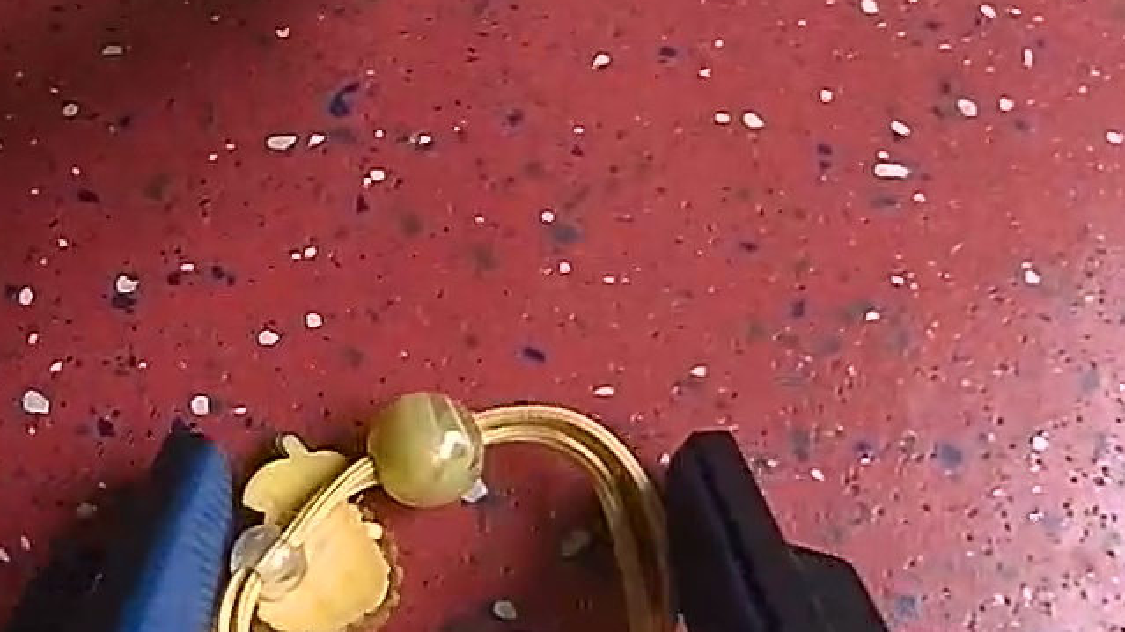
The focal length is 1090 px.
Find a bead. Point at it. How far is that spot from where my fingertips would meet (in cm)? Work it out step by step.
Where the fingertips would meet: pixel (451, 491), depth: about 12.9 cm
Bead: pixel (428, 448), depth: about 11.9 cm
Ahead = object depth - fingertip depth = 11.9 - 12.9 = -1.0 cm
Right of the fingertips: about -0.3 cm
Down from the fingertips: about -0.8 cm
Total distance = sqrt(ahead^2 + right^2 + down^2) = sqrt((-1.0)^2 + (-0.3)^2 + (-0.8)^2) = 1.3 cm
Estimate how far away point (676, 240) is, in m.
0.15
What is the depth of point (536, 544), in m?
0.12
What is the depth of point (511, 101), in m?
0.16
